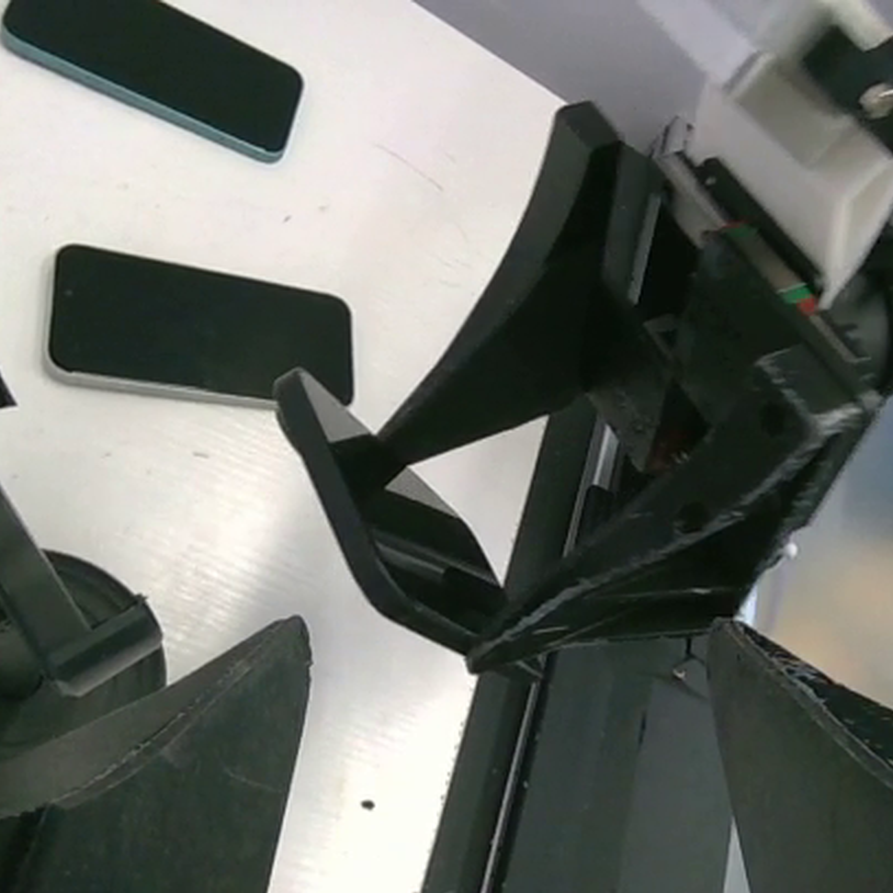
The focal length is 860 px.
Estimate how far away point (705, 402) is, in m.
0.234
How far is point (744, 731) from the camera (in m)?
0.130
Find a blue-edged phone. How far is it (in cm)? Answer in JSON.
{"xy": [143, 53], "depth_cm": 45.7}
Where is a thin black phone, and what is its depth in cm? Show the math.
Pixel: (152, 328)
Endpoints: (53, 311), (351, 350)
Apparent size = sqrt((351 - 53)**2 + (350 - 311)**2) = 301 px
True size ~ 14.2 cm
Distance = focal length * true size / apparent size = 860 * 14.2 / 301 = 40.6 cm
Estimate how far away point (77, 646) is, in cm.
16.9
